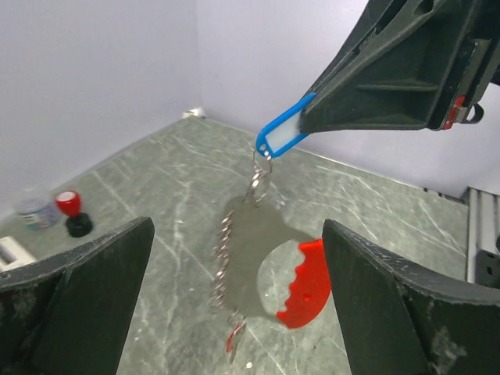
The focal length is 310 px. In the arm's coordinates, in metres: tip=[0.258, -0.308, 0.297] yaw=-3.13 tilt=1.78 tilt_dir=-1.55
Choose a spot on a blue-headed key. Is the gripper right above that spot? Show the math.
Blue-headed key: pixel (280, 134)
Spot straight below the gripper: below the picture
Gap right in the picture ≈ 0.015 m
Gap up in the picture ≈ 0.044 m
Picture right, in the arm's axes = (cos(yaw), sin(yaw)) = (cos(-3.13), sin(-3.13)) = (-1.000, -0.012)
Picture up, in the arm's axes = (-sin(yaw), cos(yaw)) = (0.012, -1.000)
Move = gap right × picture right + gap up × picture up = 0.015 × (-1.000, -0.012) + 0.044 × (0.012, -1.000) = (-0.014, -0.044) m
Target = tip + move = (0.258, -0.308) + (-0.014, -0.044) = (0.244, -0.352) m
Length of the move = √((-0.014)² + (-0.044)²) = 0.046 m
Lined up (within 0.02 m)? 0.046 ≥ 0.02, so no
